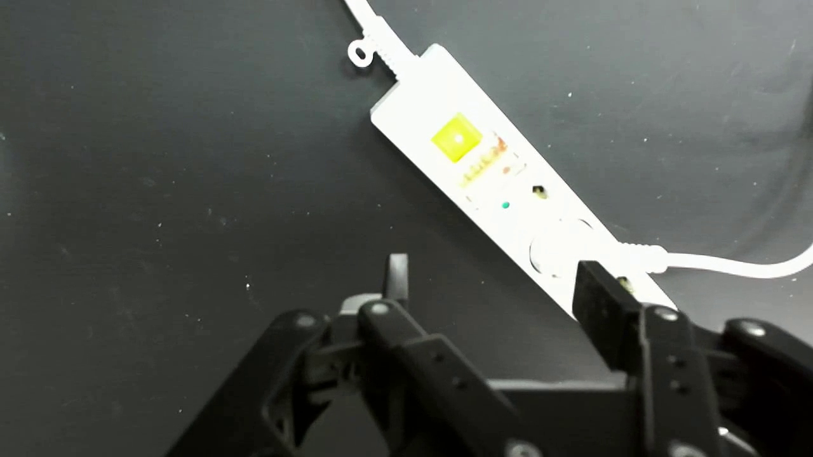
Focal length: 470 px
Reading the image from its right edge, does the square switch come later than the white plug?
Options: no | yes
yes
To move the white plug farther from the middle of the picture, which way would it have to go, left or right?
Options: right | left
right
Ranked by vertical place in the image, with rank 1 nearest the top edge, which of the white plug or the square switch has the lower-numbered rank?
Options: the square switch | the white plug
the square switch
